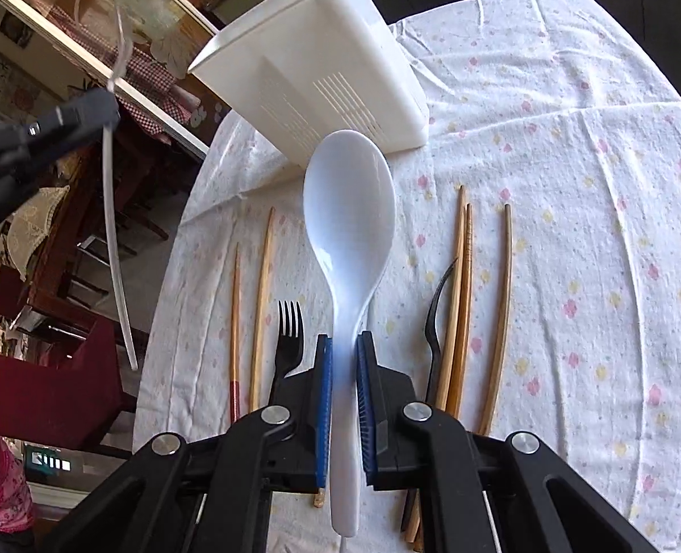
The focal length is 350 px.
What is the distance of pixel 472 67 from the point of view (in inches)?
10.94

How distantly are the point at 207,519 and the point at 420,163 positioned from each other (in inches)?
10.74

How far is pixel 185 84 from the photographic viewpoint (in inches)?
46.67

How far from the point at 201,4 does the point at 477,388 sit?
6.596 feet

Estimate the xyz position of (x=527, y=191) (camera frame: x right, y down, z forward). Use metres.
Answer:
(0.128, -0.057, 0.209)

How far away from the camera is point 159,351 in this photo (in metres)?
0.37

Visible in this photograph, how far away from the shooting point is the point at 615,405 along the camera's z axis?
0.13 meters

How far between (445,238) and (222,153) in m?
0.38

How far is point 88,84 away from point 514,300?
3075mm

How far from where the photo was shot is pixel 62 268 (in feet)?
4.38

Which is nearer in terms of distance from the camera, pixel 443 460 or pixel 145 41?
pixel 443 460

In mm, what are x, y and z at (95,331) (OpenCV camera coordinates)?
(-1074, 255, 1255)

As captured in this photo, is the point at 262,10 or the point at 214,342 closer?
the point at 262,10

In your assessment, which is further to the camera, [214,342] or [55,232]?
[55,232]

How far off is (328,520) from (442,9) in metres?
0.55

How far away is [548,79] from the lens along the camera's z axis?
227 millimetres

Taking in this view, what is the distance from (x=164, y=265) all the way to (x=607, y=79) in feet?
7.27

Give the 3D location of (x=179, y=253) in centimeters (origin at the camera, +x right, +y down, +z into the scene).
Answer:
(-21.3, -2.9, 42.9)

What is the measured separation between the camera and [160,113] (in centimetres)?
98.4

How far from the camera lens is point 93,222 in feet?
6.83

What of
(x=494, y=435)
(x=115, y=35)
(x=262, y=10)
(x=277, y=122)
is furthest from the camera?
(x=115, y=35)

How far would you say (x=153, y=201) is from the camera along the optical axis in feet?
8.14

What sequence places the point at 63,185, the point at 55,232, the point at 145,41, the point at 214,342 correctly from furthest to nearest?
the point at 63,185, the point at 55,232, the point at 145,41, the point at 214,342
